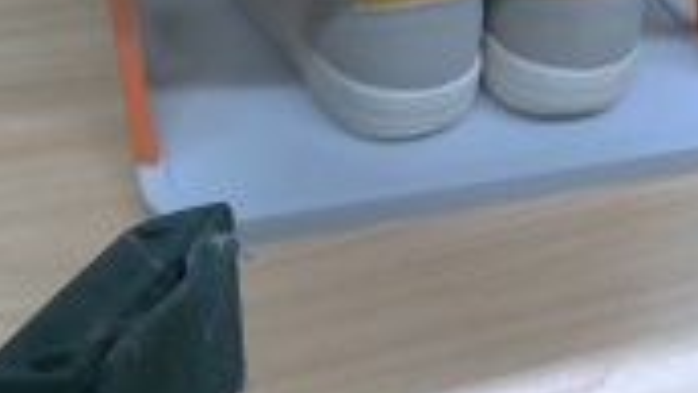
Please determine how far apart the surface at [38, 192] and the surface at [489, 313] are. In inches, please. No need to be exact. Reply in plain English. The Euclidean distance from the surface at [38, 192] to the surface at [489, 313] measures 6 inches.
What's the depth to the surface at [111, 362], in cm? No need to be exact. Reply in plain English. The z-distance from the camera to the surface at [111, 362] is 7 centimeters.
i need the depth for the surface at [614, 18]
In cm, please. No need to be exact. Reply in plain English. The range from the camera to the surface at [614, 18] is 30 centimeters.
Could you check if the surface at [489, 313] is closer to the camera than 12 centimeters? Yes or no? no
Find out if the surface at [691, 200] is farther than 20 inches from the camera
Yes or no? no
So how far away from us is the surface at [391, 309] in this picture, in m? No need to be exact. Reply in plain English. The surface at [391, 309] is at a depth of 0.27 meters.
